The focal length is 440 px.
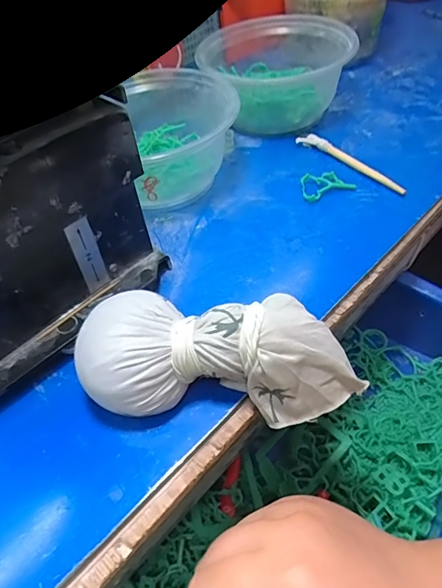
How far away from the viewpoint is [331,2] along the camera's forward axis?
0.429 metres

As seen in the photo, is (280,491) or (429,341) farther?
(429,341)

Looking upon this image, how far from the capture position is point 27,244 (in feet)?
0.728

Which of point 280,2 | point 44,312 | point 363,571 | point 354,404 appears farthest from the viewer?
point 280,2

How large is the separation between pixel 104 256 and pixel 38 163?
74 mm

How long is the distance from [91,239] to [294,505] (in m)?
0.174

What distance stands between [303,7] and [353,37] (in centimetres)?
9.8

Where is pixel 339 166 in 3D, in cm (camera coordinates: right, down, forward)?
(9.6, -10.3, 36.0)

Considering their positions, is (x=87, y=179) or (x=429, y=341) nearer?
(x=87, y=179)

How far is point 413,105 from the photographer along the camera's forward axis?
1.359 ft

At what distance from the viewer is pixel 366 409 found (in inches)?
14.49

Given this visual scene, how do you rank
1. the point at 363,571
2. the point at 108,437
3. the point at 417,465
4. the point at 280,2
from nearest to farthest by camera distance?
the point at 363,571, the point at 108,437, the point at 417,465, the point at 280,2

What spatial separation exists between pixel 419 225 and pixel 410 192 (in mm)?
31

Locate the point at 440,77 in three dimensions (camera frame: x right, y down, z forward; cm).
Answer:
(21.5, -21.1, 44.0)

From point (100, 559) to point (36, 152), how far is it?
0.186 m

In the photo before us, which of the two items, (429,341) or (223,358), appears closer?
(223,358)

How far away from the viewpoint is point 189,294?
28.5cm

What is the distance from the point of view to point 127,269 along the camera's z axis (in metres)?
0.285

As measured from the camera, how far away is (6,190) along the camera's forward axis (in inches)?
7.83

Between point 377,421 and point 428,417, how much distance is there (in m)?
0.041

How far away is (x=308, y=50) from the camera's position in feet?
1.420

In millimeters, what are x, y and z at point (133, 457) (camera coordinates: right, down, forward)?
(-44, 83, 218)

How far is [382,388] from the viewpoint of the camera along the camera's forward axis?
0.376 meters
